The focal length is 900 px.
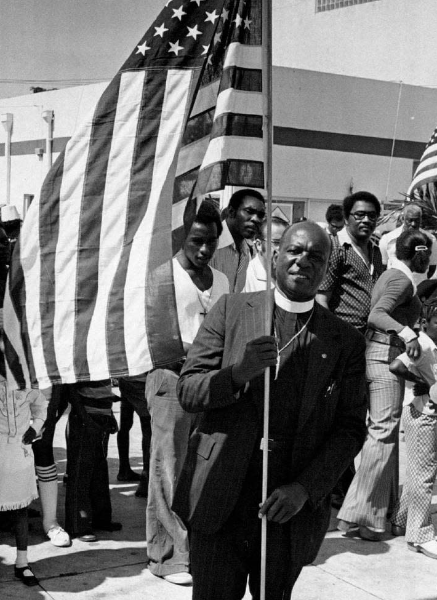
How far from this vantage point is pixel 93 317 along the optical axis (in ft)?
12.1

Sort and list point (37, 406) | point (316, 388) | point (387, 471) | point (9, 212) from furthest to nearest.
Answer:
point (9, 212)
point (387, 471)
point (37, 406)
point (316, 388)

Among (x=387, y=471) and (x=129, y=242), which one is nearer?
(x=129, y=242)

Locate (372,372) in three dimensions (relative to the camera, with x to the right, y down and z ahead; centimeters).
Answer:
(102, 48, 603)

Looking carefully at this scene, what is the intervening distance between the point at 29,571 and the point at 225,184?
257 cm

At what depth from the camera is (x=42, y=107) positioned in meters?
23.8

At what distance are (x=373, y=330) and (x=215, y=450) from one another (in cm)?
294

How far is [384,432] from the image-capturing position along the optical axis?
5.93 metres

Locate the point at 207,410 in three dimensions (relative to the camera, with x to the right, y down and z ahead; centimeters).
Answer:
(-4, 40, 326)

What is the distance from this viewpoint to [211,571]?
327 centimetres

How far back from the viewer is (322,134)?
23134 mm

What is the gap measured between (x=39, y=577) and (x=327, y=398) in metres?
2.44

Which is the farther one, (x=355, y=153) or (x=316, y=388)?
(x=355, y=153)

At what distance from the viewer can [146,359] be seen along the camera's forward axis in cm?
363

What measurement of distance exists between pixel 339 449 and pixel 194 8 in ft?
5.80

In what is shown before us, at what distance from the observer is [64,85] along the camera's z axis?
1043 inches

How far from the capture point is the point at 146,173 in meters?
3.63

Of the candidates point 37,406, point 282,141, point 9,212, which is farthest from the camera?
point 282,141

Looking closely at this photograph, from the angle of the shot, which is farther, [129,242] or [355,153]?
[355,153]

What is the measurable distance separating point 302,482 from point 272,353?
502mm

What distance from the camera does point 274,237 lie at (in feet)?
24.3

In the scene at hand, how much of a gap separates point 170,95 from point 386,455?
10.7 ft

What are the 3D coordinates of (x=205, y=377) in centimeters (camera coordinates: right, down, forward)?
(-4, 28, 319)
